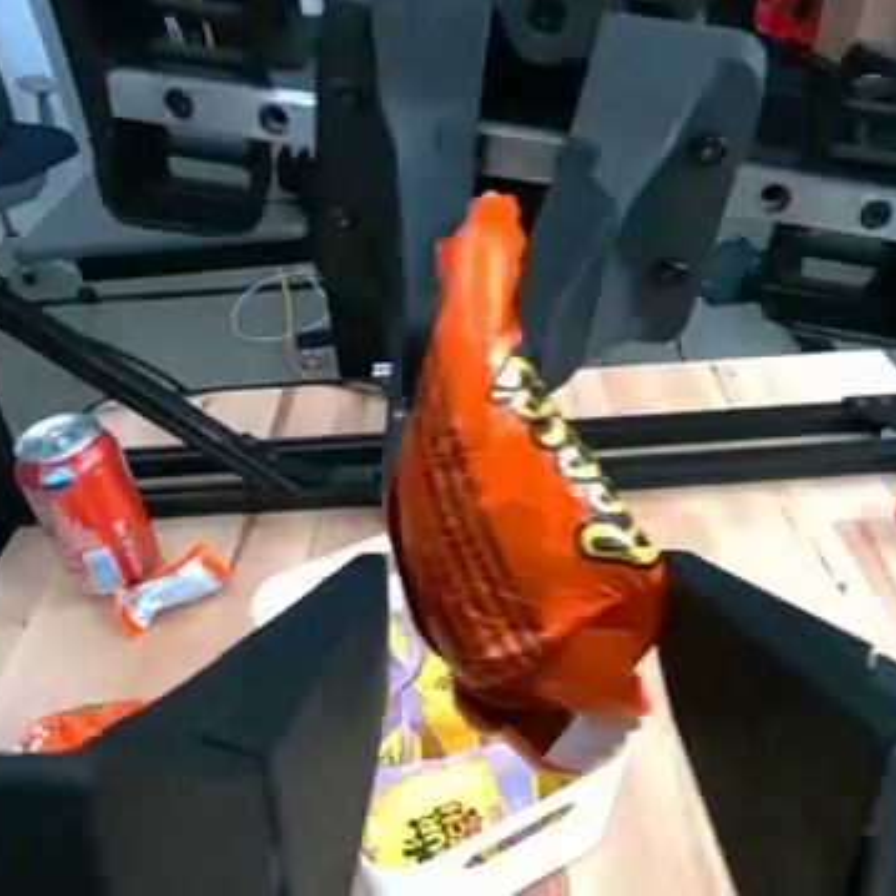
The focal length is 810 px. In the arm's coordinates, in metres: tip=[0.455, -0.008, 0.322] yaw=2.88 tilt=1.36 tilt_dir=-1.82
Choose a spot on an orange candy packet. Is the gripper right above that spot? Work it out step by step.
Orange candy packet: at (522, 547)
Where the gripper would land: (535, 584)
Gap right in the image ≈ -0.003 m
Gap up in the image ≈ -0.010 m, ignoring height (the point only appears above the landing spot because of the viewpoint)
Image right, in the arm's axes = (cos(yaw), sin(yaw)) = (cos(2.88), sin(2.88)) = (-0.966, 0.259)
Image up, in the arm's axes = (-sin(yaw), cos(yaw)) = (-0.259, -0.966)
Move = gap right × image right + gap up × image up = -0.003 × (-0.966, 0.259) + (-0.010) × (-0.259, -0.966) = (0.005, 0.009) m
Goal = tip + move = (0.455, -0.008) + (0.005, 0.009) = (0.460, 0.001) m
Distance to move = √(0.005² + 0.009²) = 0.010 m
Lined up (within 0.02 m)? 0.010 < 0.02, so yes
